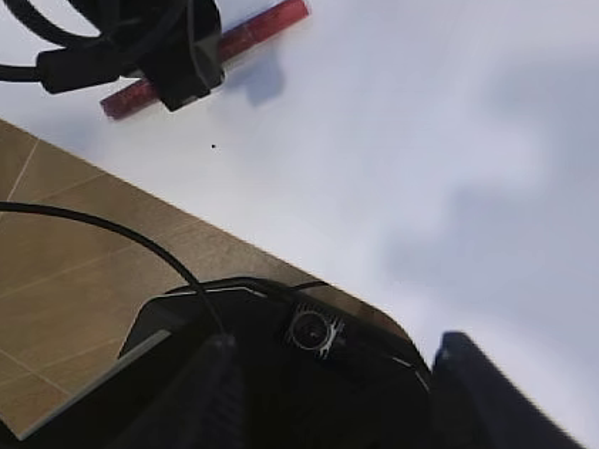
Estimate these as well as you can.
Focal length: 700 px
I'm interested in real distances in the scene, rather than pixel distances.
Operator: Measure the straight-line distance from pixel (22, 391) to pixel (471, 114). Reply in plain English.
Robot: A string stretched from pixel (22, 391) to pixel (471, 114) would measure 1.167 m.
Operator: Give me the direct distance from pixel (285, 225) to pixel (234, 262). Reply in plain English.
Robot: Pixel (285, 225) and pixel (234, 262) sit about 0.836 m from each other.
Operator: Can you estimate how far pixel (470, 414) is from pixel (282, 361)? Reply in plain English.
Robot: Between pixel (282, 361) and pixel (470, 414), the distance is 0.872 m.
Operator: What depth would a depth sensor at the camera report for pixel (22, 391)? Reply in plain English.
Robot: Along the camera's viewing axis, pixel (22, 391) is 1.298 m out.
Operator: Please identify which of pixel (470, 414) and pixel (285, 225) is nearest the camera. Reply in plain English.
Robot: Weighing pixel (470, 414) against pixel (285, 225) for camera distance, the nearer is pixel (470, 414).
